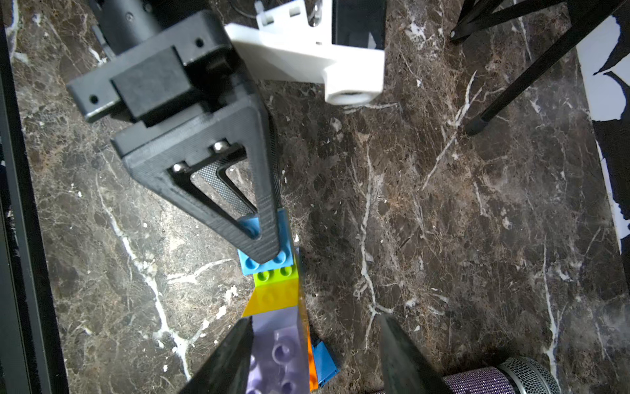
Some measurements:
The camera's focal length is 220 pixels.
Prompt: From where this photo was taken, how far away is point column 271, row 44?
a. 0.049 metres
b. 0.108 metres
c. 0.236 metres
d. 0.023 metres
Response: b.

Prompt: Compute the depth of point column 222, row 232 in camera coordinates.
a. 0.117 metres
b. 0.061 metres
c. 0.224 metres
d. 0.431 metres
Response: a.

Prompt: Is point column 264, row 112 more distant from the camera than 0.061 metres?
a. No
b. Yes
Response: b.

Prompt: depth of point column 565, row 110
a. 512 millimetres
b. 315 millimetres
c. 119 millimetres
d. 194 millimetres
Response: b.

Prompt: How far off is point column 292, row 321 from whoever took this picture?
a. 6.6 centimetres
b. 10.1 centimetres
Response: b.

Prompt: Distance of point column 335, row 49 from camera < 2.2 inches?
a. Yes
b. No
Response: b.

